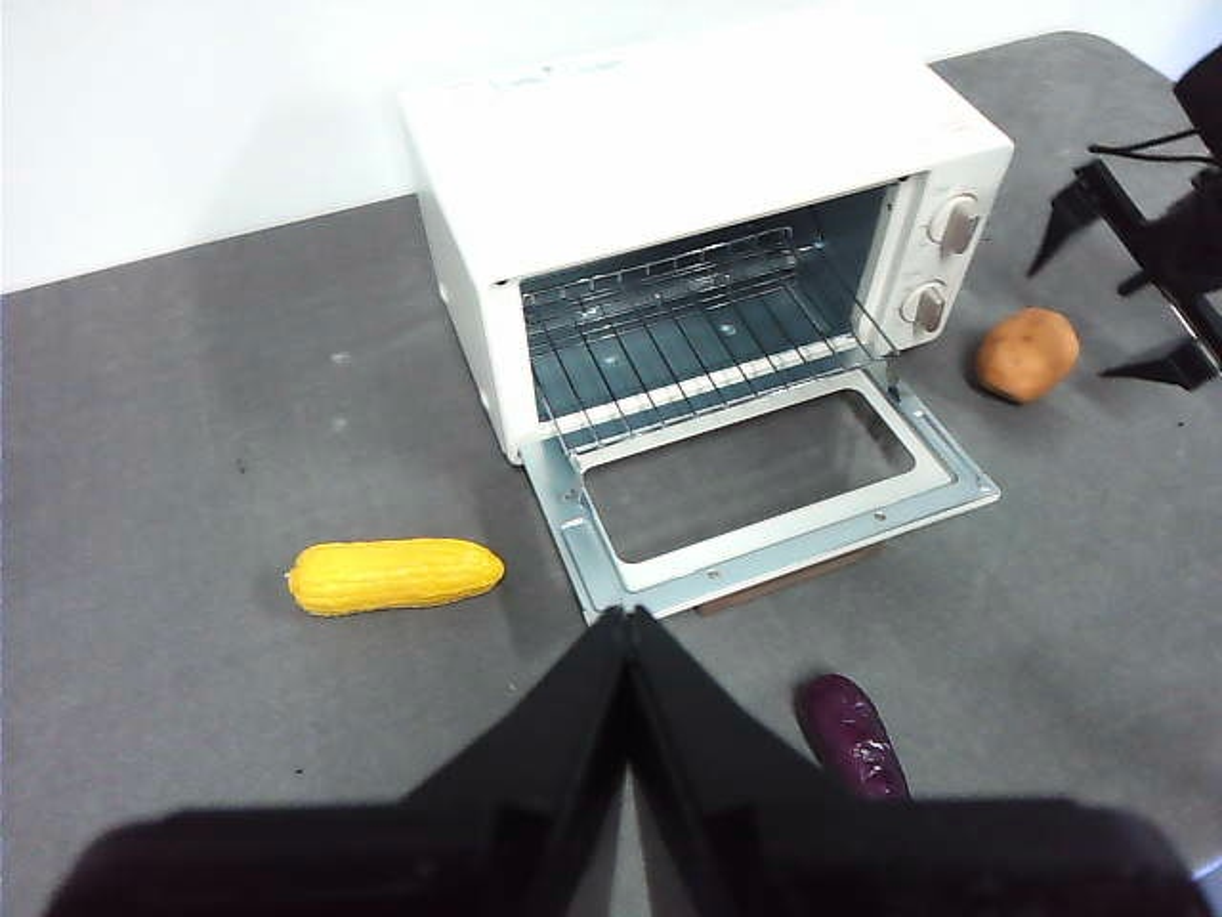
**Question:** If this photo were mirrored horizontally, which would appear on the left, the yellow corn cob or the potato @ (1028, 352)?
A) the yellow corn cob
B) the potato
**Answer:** B)

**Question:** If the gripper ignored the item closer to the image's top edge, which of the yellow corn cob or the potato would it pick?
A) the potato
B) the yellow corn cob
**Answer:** B)

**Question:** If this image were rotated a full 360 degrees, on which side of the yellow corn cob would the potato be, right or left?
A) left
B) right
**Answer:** B)

